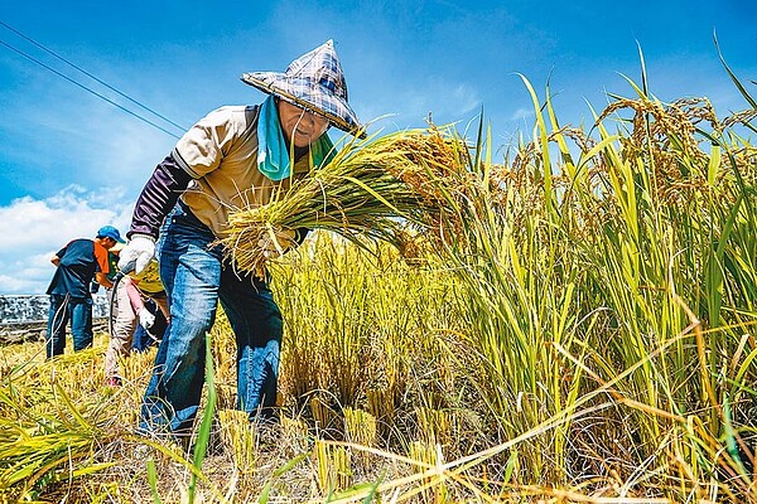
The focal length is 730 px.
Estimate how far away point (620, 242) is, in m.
1.818
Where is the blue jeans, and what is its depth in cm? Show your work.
Pixel: (196, 319)
Edges: (191, 430), (193, 216)
Size in pixels = sqrt((193 - 191)^2 + (430 - 216)^2) = 214 px
Actual size: about 75.0 cm
Distance from the camera = focal length * actual size / size in pixels = 730 * 75.0 / 214 = 255.8 cm
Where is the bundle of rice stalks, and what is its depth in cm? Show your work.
Pixel: (362, 197)
Edges: (223, 240), (466, 164)
Size in pixels = sqrt((466 - 223)^2 + (240 - 164)^2) = 255 px
Actual size: about 75.5 cm
Distance from the camera = focal length * actual size / size in pixels = 730 * 75.5 / 255 = 216.1 cm
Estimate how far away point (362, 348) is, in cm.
299.5
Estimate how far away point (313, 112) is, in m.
2.496
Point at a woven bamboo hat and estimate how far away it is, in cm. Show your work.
Pixel: (313, 87)
Edges: (244, 73), (362, 126)
Size in pixels = sqrt((362 - 244)^2 + (126 - 73)^2) = 129 px
Actual size: about 44.6 cm
Distance from the camera = focal length * actual size / size in pixels = 730 * 44.6 / 129 = 252.4 cm
